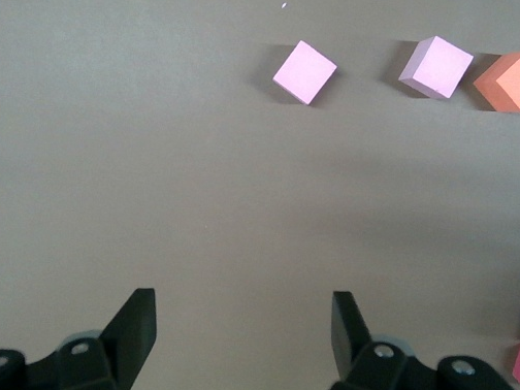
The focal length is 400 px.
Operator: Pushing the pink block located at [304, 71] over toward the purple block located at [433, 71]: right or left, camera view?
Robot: right
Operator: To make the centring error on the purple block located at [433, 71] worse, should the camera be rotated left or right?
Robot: left
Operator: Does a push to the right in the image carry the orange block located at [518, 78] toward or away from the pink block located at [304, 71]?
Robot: away from
